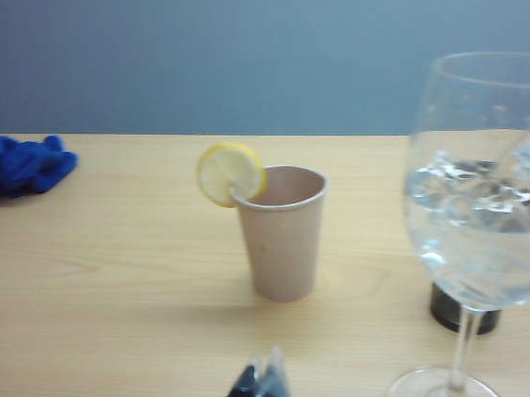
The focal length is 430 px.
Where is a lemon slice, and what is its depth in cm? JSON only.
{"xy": [230, 172], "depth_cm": 32.4}
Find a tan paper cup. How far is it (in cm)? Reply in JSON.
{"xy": [283, 231], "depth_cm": 30.6}
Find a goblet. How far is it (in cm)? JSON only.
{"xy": [496, 229], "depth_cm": 15.2}
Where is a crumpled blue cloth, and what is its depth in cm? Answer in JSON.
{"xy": [27, 163], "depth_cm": 51.0}
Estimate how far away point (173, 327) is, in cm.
32.5
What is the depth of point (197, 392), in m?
0.273
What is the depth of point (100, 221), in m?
0.471
